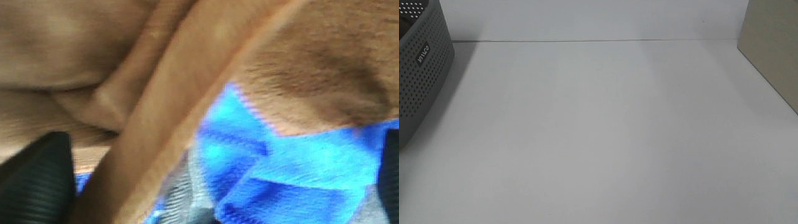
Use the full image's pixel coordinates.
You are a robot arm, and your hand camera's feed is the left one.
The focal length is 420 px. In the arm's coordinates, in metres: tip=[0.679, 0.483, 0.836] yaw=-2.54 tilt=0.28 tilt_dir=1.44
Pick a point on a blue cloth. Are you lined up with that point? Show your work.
Blue cloth: pixel (295, 180)
Where the gripper would land: (237, 108)
Error right in the picture ≈ 0.022 m
Error up in the picture ≈ -0.030 m
Picture right, in the arm's axes = (cos(yaw), sin(yaw)) = (cos(-2.54), sin(-2.54)) = (-0.824, -0.566)
Picture up, in the arm's axes = (-sin(yaw), cos(yaw)) = (0.566, -0.824)
Move = error right * picture right + error up * picture up = 0.022 * (-0.824, -0.566) + (-0.030) * (0.566, -0.824) = (-0.035, 0.012) m
New position = tip + move = (0.679, 0.483) + (-0.035, 0.012) = (0.644, 0.495) m
Distance to move = sqrt((-0.035)^2 + 0.012^2) = 0.037 m
Lined up (within 0.02 m)? 0.037 >= 0.02, so no
